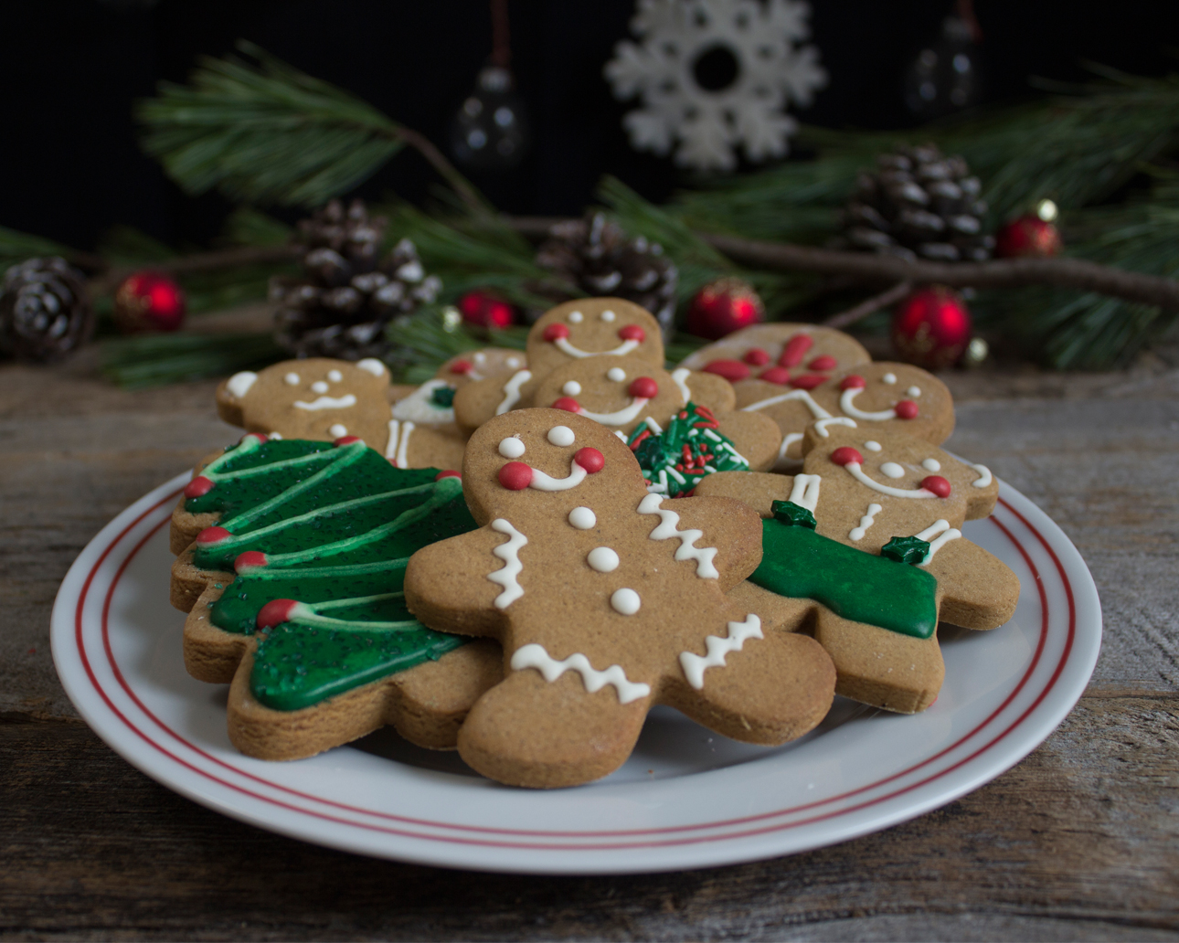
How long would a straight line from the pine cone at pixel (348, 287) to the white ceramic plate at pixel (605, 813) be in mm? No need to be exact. Estimated: 305 mm.
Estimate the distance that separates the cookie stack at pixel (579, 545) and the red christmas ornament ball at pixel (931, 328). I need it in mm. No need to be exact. My estimate is 265 mm.
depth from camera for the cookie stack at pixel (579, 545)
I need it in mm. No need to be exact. Somewhere near 321 mm.
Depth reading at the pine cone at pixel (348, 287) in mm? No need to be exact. 539 mm.
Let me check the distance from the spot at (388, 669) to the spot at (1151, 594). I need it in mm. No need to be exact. About 209 mm apart.
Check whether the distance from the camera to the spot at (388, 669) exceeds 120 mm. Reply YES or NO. YES
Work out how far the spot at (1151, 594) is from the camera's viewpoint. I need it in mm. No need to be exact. Estimated at 389 mm.
